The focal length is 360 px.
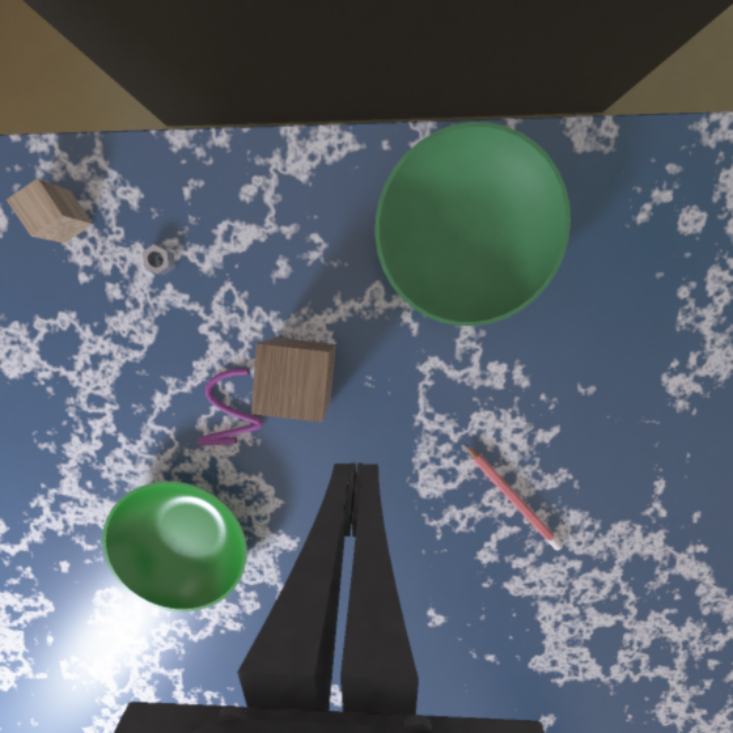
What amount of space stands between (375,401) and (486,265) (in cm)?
14.2

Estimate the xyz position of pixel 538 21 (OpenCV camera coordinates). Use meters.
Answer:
(0.285, -0.570, 0.589)

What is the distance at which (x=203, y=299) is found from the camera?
292 millimetres

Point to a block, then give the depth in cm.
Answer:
(293, 378), 25.0 cm

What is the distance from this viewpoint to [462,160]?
259mm

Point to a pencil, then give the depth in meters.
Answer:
(515, 498), 0.309 meters

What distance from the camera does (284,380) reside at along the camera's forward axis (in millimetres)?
250

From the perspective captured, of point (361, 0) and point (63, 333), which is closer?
point (63, 333)

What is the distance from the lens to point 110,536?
302 millimetres

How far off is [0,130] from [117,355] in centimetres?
111.2

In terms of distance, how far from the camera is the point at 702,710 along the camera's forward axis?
13.86 inches

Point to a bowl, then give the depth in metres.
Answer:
(473, 224), 0.275 metres

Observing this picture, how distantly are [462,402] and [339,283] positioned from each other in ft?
0.470

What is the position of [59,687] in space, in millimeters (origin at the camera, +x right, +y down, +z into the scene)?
(-310, 324, 359)

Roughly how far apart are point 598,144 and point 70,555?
57.3 centimetres

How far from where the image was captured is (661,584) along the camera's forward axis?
32.9 centimetres

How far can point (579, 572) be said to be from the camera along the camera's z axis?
329mm

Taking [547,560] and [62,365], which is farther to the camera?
[547,560]

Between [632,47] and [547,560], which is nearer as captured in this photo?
[547,560]

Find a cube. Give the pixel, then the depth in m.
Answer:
(49,211), 0.255 m

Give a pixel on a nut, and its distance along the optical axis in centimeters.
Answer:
(152, 255), 28.2 centimeters

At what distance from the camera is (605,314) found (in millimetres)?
289
